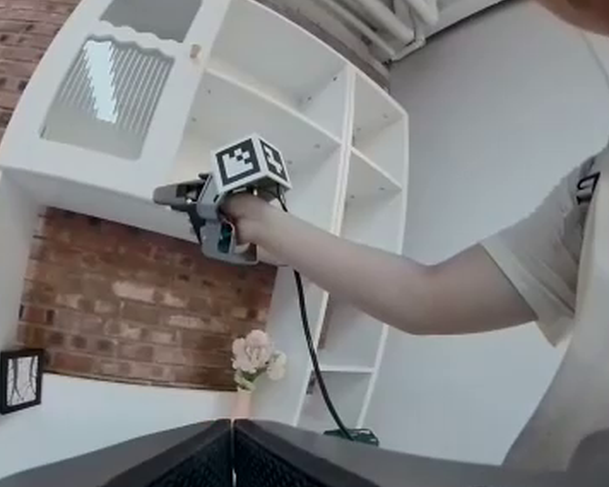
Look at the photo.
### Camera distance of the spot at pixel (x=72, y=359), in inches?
Roughly 18.2 in.

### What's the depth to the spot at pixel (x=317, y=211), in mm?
Somewhere near 708 mm.

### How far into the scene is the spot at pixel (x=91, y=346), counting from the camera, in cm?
Roughly 50.2 cm.

